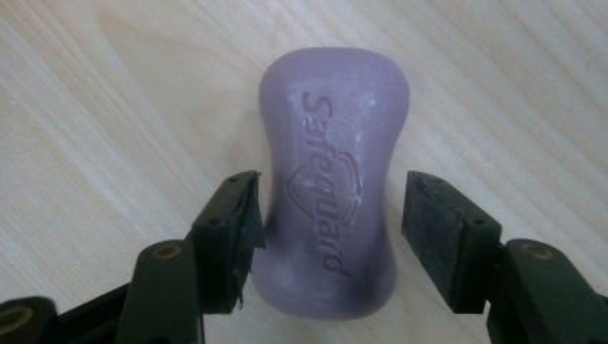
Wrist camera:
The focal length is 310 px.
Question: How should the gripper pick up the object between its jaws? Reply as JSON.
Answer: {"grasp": "close both jaws on the narrow middle", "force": "gentle but firm", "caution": "the smooth surface may slip, so lift slowly"}

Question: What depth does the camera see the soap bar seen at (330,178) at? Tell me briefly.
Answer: It's 84 mm away.

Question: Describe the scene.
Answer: A purple bar of soap with a brand name pressed into it lies on a pale wood-grain surface. Two black gripper jaws are open on either side of it.

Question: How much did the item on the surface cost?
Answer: Can't tell from the photo.

